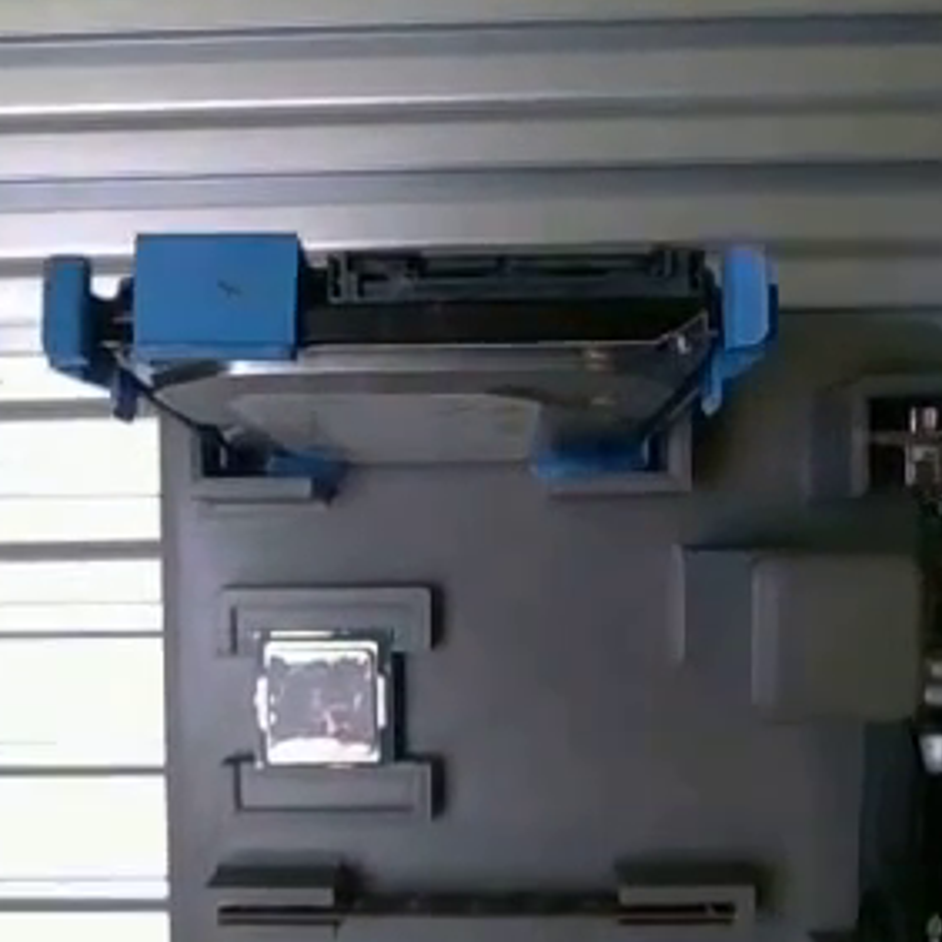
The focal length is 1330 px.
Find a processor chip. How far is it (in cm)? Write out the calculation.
Location: (322, 689)
Opposite edges: (255, 701), (389, 701)
Apparent size = 389 − 255 = 134 px
Actual size ≈ 3.6 cm
Depth = focal length × actual size / apparent size = 1330 × 3.6 / 134 = 35.7 cm
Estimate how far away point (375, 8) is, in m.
0.361
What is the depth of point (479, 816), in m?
0.364
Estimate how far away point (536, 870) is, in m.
0.364
